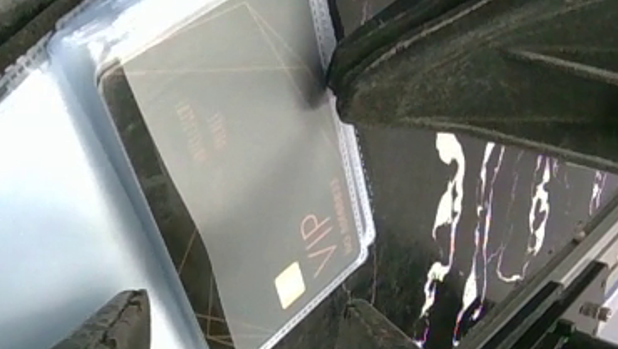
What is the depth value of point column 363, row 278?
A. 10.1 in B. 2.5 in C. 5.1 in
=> A.
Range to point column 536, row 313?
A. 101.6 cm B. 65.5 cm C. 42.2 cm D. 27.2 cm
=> C.
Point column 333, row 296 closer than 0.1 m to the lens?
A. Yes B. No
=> B.
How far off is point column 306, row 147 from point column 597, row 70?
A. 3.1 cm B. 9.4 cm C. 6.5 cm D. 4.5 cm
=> C.
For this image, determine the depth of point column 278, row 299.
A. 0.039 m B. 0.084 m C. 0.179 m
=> C.
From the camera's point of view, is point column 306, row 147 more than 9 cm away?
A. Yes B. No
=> A.
